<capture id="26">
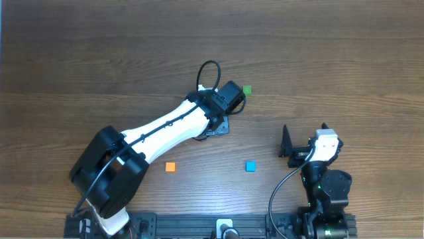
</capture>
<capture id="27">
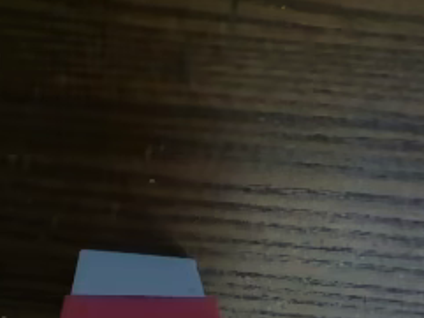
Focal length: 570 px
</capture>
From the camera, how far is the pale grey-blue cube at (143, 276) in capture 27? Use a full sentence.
The camera sees the pale grey-blue cube at (143, 276) in capture 27 at a depth of 115mm.
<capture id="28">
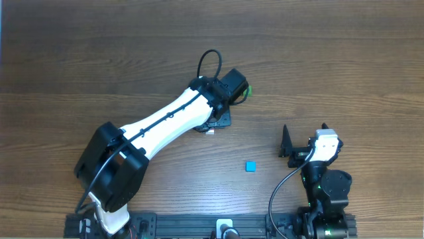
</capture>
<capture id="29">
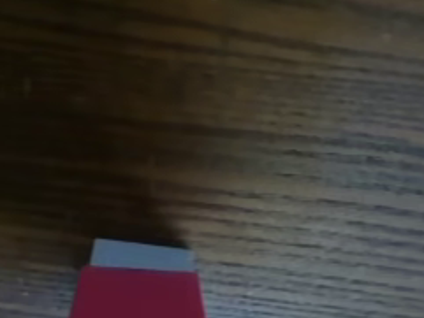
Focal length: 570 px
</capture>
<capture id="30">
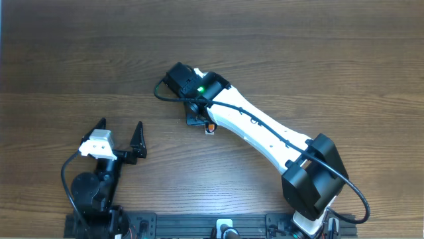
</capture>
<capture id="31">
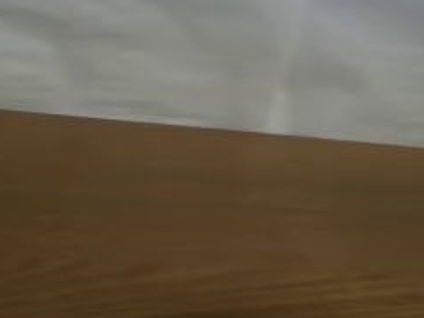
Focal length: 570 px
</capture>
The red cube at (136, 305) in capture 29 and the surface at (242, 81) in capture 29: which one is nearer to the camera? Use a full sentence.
Looking at the red cube at (136, 305) in capture 29 and the surface at (242, 81) in capture 29, the camera sits closer to the red cube at (136, 305) in capture 29.
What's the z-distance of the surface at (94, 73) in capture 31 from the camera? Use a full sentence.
From where the picture was taken, the surface at (94, 73) in capture 31 is about 625mm away.
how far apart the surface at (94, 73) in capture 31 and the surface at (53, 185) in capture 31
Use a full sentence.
The surface at (94, 73) in capture 31 and the surface at (53, 185) in capture 31 sit about 178mm from each other.
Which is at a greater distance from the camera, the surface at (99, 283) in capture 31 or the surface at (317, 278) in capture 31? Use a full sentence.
Between the surface at (317, 278) in capture 31 and the surface at (99, 283) in capture 31, the one that lies farther from the camera is the surface at (317, 278) in capture 31.
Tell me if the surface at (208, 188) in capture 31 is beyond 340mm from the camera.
yep
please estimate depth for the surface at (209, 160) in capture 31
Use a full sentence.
The distance between the camera and the surface at (209, 160) in capture 31 comes out to 604mm.
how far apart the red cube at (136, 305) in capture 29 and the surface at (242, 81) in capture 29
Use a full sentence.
Going straight from the red cube at (136, 305) in capture 29 to the surface at (242, 81) in capture 29 covers 60mm.
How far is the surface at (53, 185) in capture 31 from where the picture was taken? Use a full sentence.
Measured from the camera, the surface at (53, 185) in capture 31 is 493mm away.
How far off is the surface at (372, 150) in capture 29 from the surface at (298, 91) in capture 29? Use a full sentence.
Taking depth into account, the surface at (298, 91) in capture 29 and the surface at (372, 150) in capture 29 are 25mm apart.
